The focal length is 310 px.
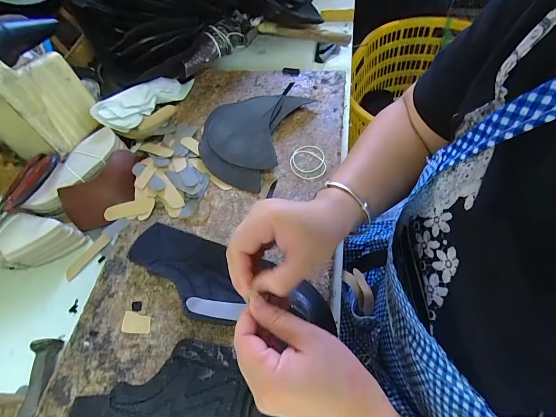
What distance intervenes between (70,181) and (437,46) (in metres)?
1.26

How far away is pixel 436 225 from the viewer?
0.23m

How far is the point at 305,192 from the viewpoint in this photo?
0.43m

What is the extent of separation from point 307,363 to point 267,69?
52.6cm

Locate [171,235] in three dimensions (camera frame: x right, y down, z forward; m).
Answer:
(-0.142, 0.036, 0.405)

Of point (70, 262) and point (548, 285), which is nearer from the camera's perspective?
point (548, 285)

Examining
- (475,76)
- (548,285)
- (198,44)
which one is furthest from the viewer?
(198,44)

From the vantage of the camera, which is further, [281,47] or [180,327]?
[281,47]

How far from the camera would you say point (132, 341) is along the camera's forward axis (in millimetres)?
348

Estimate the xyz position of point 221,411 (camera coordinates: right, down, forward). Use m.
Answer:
(-0.055, 0.198, 0.298)

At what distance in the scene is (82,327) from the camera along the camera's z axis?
0.36m

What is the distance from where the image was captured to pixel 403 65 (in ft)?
3.85

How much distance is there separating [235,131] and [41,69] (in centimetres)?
28.4

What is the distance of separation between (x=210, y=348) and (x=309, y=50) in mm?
557

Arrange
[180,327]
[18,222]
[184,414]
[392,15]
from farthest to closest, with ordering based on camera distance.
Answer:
[392,15]
[18,222]
[180,327]
[184,414]

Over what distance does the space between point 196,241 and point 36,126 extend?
0.28 metres

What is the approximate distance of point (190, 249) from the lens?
0.39 meters

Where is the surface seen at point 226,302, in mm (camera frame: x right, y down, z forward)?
(-59, 108, 351)

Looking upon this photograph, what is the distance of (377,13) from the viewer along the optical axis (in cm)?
99.8

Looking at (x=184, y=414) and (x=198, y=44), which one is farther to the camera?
(x=198, y=44)

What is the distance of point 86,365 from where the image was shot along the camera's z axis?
1.114ft

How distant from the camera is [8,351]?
383mm

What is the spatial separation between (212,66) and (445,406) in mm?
606
